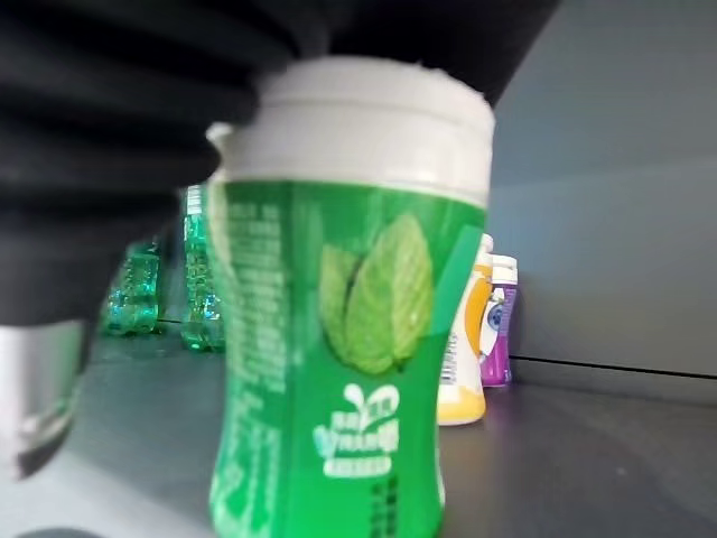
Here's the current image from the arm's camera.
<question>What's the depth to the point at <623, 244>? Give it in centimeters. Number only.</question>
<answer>24.6</answer>
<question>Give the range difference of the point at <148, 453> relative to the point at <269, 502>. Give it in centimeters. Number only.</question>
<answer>5.5</answer>
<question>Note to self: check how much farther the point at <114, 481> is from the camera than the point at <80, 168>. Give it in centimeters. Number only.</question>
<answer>5.4</answer>
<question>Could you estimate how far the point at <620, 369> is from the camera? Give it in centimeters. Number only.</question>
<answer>24.6</answer>
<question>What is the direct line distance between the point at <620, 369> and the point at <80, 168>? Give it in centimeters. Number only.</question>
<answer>31.4</answer>
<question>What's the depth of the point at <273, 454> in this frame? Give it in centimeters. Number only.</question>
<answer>6.0</answer>
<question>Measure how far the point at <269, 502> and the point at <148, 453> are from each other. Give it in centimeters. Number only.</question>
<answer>7.6</answer>
